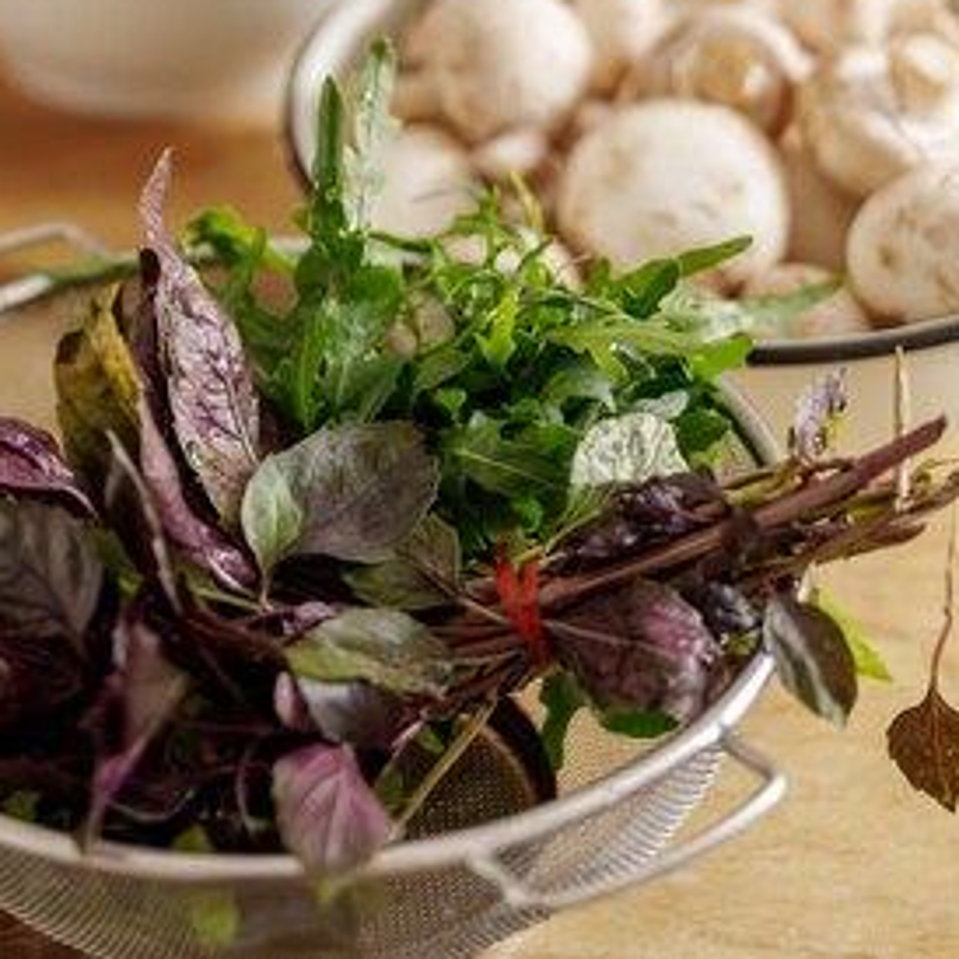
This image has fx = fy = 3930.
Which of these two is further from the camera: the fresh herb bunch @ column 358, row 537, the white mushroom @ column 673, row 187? The white mushroom.
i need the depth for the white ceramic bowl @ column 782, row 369 37.5 inches.
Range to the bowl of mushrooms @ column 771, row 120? 40.2 inches.
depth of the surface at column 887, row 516 33.3 inches.
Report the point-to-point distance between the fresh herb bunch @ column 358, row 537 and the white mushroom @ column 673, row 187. 7.4 inches.
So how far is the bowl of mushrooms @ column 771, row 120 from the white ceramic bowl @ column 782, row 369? 3.7 inches.
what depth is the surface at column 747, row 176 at 39.0 inches.
